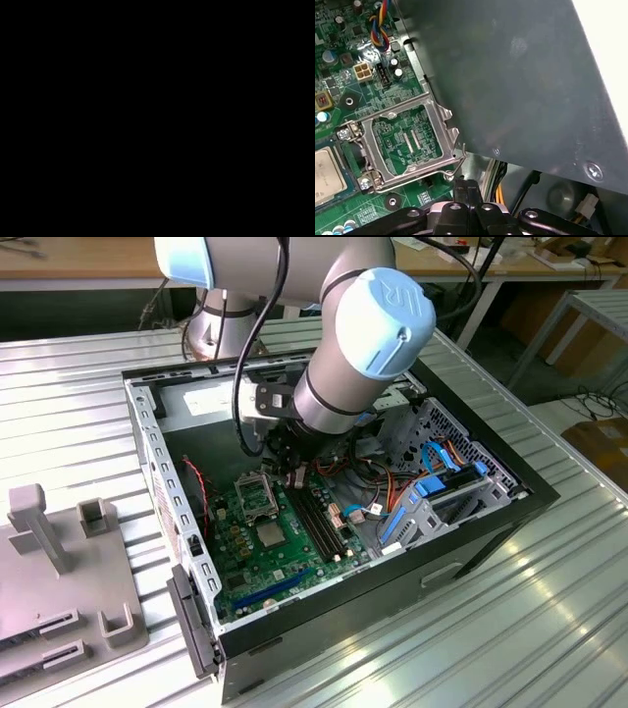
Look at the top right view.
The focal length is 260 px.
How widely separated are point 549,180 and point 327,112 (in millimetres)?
189

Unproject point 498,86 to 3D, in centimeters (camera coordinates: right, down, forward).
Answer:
(1.1, -1.2, 10.4)

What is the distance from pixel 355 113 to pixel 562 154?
138mm

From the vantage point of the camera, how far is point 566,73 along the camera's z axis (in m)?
0.07

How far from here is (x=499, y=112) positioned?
0.11 meters

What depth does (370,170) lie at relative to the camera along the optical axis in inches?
6.69

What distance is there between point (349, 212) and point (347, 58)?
103mm

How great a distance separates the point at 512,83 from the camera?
9.4 centimetres

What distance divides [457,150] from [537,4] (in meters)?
0.15

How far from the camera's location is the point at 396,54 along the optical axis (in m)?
0.18

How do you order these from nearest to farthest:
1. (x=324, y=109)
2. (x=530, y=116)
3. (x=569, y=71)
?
(x=569, y=71) → (x=530, y=116) → (x=324, y=109)

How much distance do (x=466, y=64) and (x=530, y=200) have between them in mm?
154

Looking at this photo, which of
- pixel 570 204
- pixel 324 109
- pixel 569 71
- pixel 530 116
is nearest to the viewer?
pixel 569 71

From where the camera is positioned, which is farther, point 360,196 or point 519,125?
point 360,196

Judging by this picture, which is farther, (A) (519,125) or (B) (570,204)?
(B) (570,204)

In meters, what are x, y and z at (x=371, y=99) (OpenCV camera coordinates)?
(-0.070, -0.012, 0.174)

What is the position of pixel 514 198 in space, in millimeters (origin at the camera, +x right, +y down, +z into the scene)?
(36, 68, 223)

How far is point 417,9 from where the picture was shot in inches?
6.02

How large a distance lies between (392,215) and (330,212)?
88mm

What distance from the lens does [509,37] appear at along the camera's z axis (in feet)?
0.28

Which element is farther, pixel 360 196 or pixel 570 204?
pixel 570 204

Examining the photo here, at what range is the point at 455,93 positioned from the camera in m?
0.15

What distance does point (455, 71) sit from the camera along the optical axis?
0.14 meters
